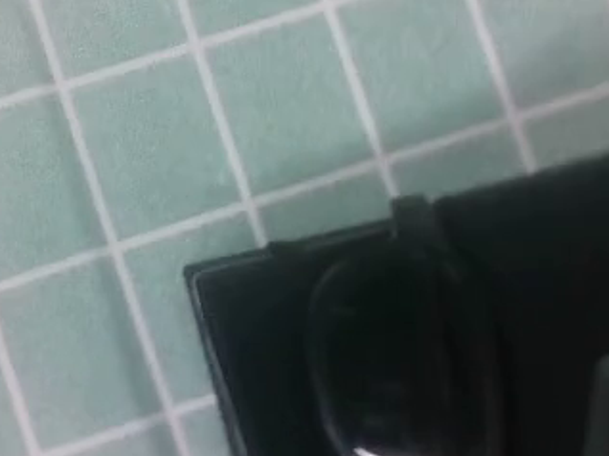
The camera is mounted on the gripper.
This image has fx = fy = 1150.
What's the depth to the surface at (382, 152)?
32.6 cm

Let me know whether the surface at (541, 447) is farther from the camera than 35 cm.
No

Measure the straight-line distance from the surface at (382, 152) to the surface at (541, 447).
9.4 cm

